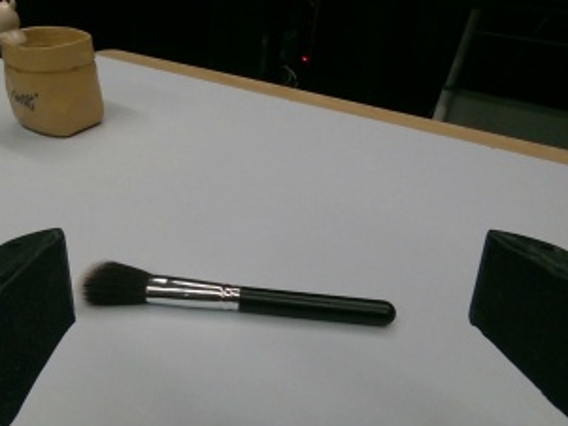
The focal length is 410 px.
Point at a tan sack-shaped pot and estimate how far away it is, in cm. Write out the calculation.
Position in the image: (50, 63)
Edge pixels: (6, 88), (97, 73)
Size in pixels = sqrt((97 - 6)^2 + (88 - 73)^2) = 92 px
True size ≈ 7.8 cm
Distance = focal length * true size / size in pixels = 410 * 7.8 / 92 = 34.8 cm
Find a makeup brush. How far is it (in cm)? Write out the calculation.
Position in the image: (117, 285)
Edge pixels: (83, 282), (390, 304)
Size in pixels = sqrt((390 - 83)^2 + (304 - 282)^2) = 308 px
True size ≈ 14.6 cm
Distance = focal length * true size / size in pixels = 410 * 14.6 / 308 = 19.4 cm
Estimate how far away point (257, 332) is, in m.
0.19
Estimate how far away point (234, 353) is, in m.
0.18
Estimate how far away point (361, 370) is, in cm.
17.7
